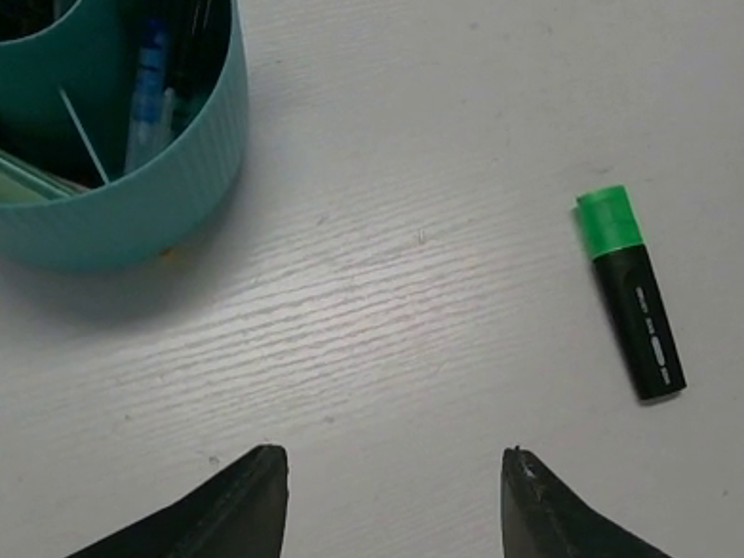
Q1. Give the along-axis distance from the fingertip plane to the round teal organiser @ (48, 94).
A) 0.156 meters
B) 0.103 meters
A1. A

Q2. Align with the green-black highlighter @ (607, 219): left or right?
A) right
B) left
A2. A

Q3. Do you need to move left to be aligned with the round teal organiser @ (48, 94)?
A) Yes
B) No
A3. A

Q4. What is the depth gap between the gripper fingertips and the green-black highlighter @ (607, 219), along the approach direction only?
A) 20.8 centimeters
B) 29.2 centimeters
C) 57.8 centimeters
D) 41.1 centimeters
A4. A

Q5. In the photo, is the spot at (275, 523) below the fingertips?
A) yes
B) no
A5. A

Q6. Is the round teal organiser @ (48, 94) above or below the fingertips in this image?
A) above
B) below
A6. A

